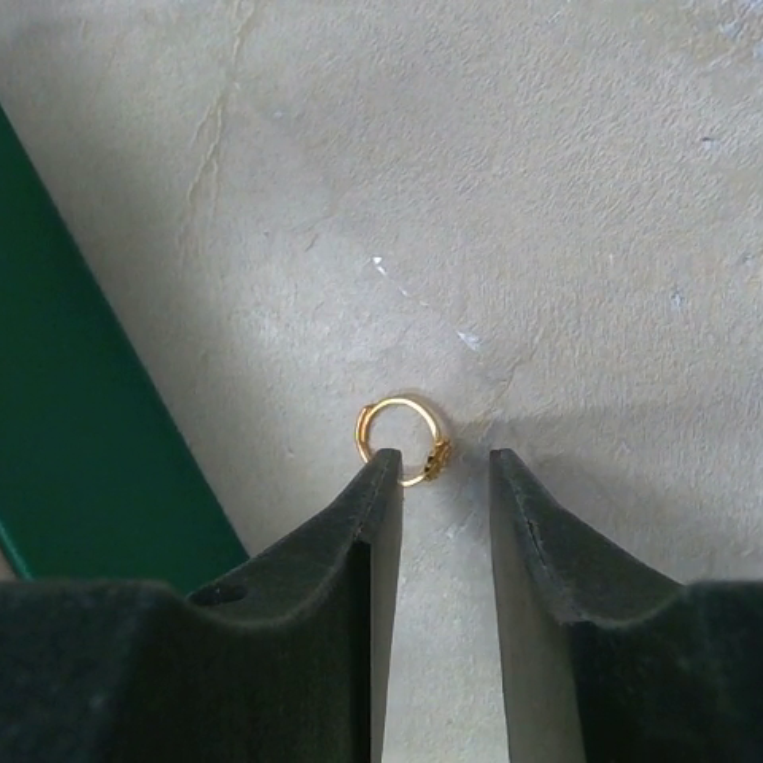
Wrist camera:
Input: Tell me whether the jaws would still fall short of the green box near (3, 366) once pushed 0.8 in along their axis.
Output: No
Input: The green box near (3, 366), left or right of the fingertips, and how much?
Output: 9.0 cm left
